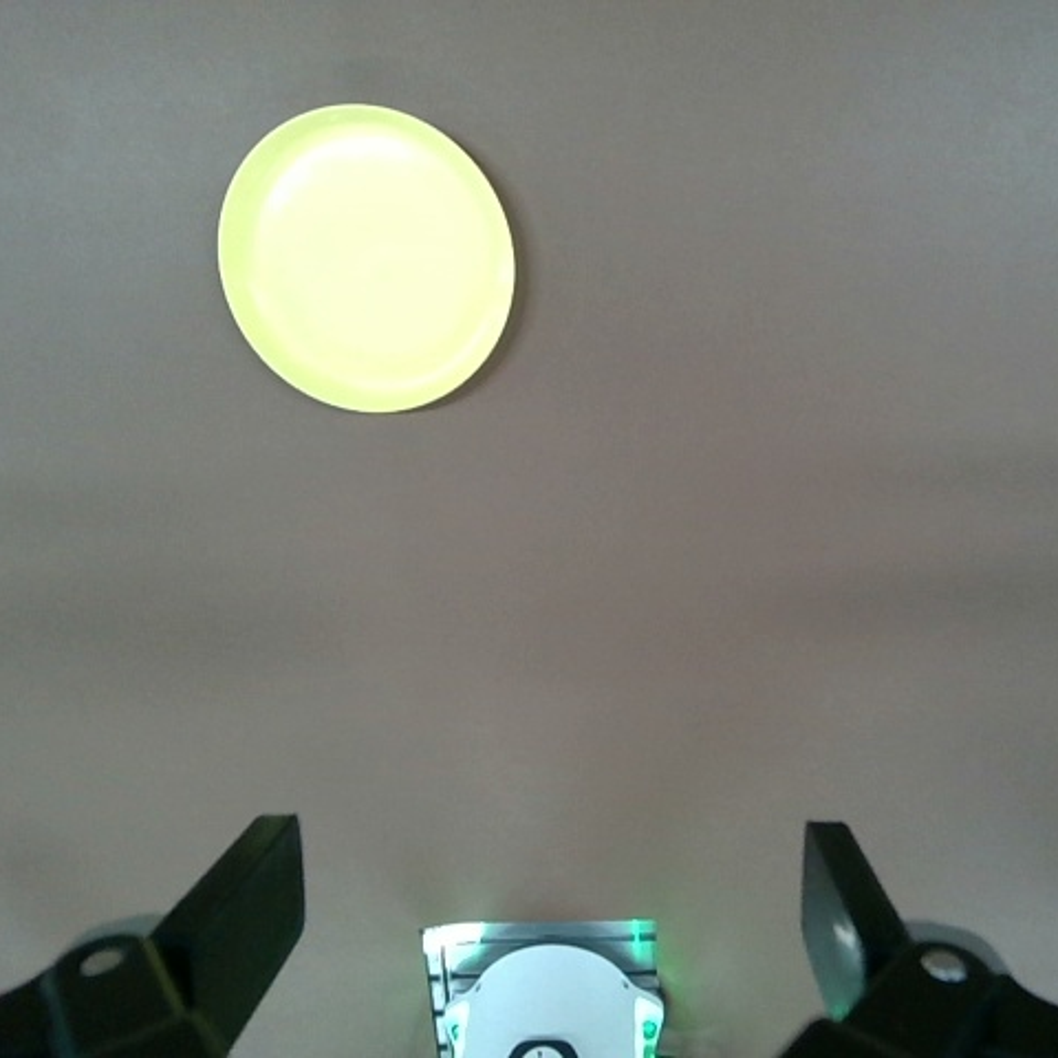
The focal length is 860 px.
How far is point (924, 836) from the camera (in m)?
0.692
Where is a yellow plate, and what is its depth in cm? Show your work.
Pixel: (369, 256)
Endpoints: (366, 106), (366, 411)
Span in the image = 411 - 106 = 305 px
True span ~ 18.7 cm
Depth = focal length * true span / span in the image = 860 * 18.7 / 305 = 52.7 cm
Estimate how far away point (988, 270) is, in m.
0.556
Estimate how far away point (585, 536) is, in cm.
61.1
